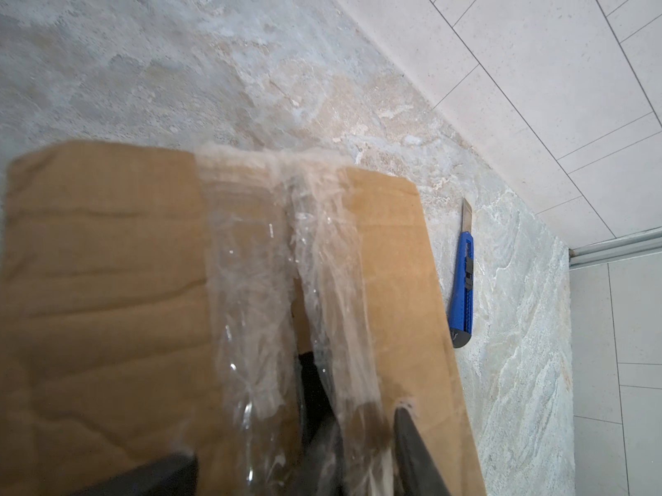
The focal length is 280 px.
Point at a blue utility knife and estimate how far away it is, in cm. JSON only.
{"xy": [460, 312], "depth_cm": 34.9}
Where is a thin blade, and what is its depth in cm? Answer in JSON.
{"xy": [466, 205], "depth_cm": 42.0}
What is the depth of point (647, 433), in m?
0.442
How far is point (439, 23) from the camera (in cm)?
37.6
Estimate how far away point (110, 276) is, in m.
0.071
